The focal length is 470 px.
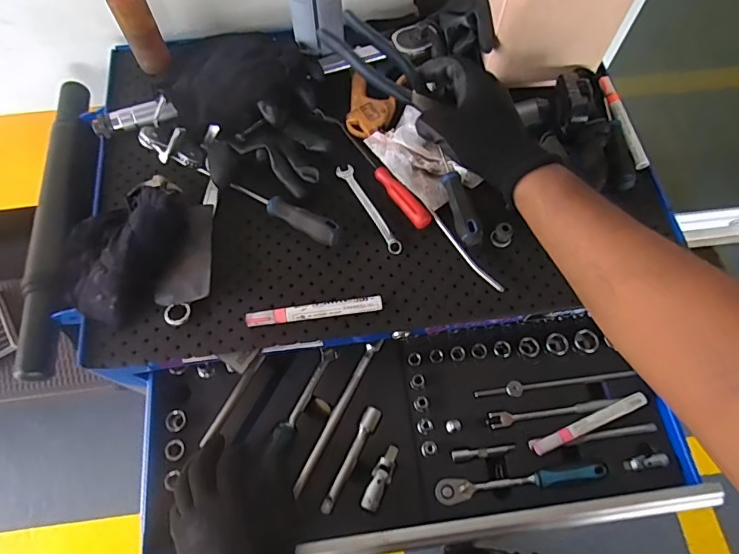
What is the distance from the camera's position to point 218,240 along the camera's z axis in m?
0.548

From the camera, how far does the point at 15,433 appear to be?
55.93 inches

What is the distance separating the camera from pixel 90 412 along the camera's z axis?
1426 millimetres

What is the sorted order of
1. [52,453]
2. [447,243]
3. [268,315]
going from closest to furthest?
[268,315] → [447,243] → [52,453]

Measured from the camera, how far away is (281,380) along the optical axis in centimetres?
56.8

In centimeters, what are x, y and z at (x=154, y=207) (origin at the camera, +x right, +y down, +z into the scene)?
(-23.1, -7.5, 50.8)

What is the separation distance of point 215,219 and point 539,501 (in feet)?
1.586

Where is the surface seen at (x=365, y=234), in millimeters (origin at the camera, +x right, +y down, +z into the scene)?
(-4, -50, 557)

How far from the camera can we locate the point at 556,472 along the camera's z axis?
1.716 ft

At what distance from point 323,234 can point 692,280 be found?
344mm

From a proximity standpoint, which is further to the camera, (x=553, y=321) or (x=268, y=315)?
(x=553, y=321)

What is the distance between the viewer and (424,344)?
570 mm

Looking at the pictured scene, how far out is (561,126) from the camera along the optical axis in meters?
0.566

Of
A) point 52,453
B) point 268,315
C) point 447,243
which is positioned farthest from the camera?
point 52,453

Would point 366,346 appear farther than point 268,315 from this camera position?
Yes

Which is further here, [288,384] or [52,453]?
[52,453]

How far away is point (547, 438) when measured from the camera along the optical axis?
20.74 inches

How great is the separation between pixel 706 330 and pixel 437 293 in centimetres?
25.3

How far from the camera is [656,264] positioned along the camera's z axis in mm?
354

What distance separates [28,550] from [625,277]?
1599mm

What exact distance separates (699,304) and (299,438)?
1.335ft

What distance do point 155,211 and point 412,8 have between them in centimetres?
49.2

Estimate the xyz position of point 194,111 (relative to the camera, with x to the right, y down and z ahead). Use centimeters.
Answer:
(-21.8, -20.6, 59.1)
